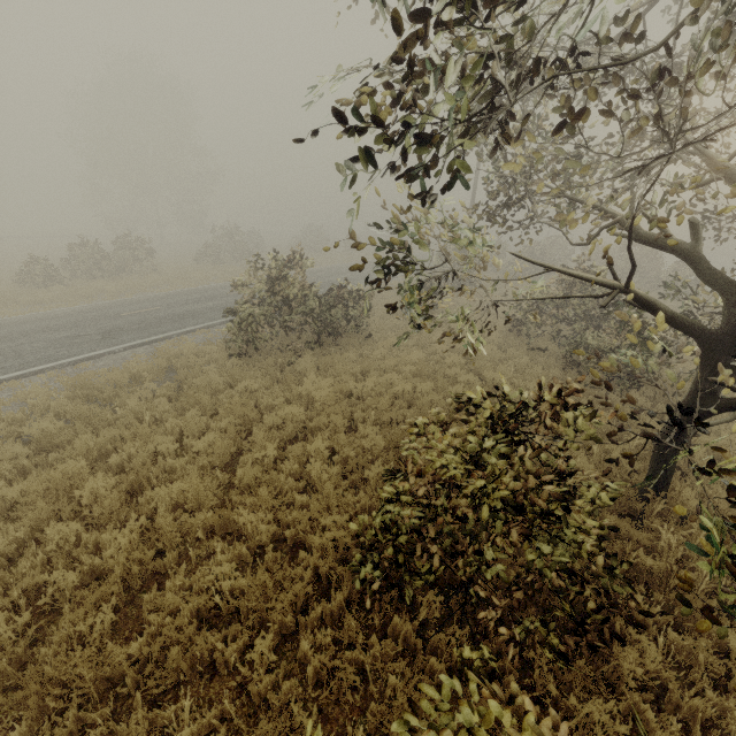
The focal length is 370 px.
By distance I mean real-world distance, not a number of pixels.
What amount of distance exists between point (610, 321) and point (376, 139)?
12282mm

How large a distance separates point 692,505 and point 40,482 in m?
10.7

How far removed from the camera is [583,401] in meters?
9.31

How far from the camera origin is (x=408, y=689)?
12.7ft

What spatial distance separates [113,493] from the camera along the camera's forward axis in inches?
225

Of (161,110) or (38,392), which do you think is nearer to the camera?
(38,392)

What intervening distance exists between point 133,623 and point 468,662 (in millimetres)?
4082

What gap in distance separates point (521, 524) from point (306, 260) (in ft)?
35.1

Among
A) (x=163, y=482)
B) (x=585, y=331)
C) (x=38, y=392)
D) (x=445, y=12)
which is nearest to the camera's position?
(x=445, y=12)

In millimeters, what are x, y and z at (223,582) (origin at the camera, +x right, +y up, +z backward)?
(-1897, -2818, -4836)

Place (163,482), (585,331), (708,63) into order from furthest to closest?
(585,331), (163,482), (708,63)

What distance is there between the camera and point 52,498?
6.10 meters

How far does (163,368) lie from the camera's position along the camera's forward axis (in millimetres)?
11227

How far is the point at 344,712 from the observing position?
152 inches

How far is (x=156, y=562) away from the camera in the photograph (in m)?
5.13

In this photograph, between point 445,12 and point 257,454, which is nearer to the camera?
point 445,12

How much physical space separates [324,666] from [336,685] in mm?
446

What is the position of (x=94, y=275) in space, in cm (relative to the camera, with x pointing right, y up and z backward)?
(-1679, 569, -2262)

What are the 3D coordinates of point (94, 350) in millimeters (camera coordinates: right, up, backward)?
(-9092, 593, -12250)

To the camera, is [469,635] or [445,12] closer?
[445,12]

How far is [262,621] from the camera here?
14.9 feet
